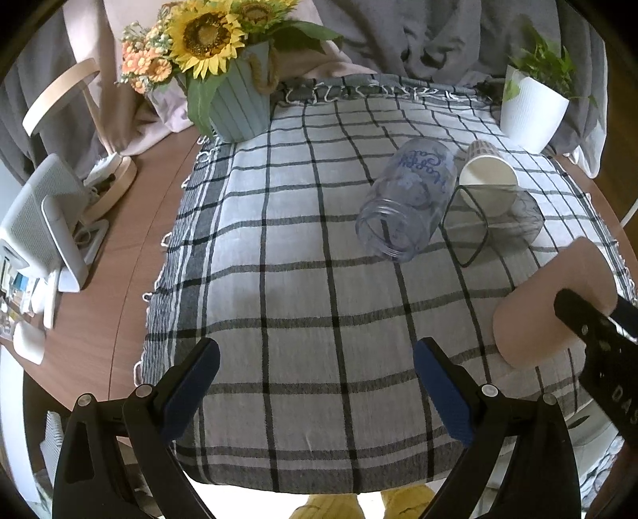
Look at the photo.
Can you see the sunflower pot? Reply YES or NO. Answer: YES
Compare the depth of the spot at pixel (428, 171) and the spot at pixel (430, 461); which is closer to the camera? Answer: Should be the spot at pixel (430, 461).
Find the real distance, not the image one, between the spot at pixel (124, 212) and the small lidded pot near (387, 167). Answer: I'd need a view that shows the small lidded pot, and this one doesn't.
The spot at pixel (195, 195) from the spot at pixel (443, 106), distance? Answer: About 50.4 centimetres, straight-line.
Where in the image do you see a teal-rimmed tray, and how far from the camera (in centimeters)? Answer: No teal-rimmed tray in view, so I can't say.
Find any cloth and give the pixel. Answer: (299, 279)
Is there a checked paper cup in this image? Reply YES or NO. Answer: YES
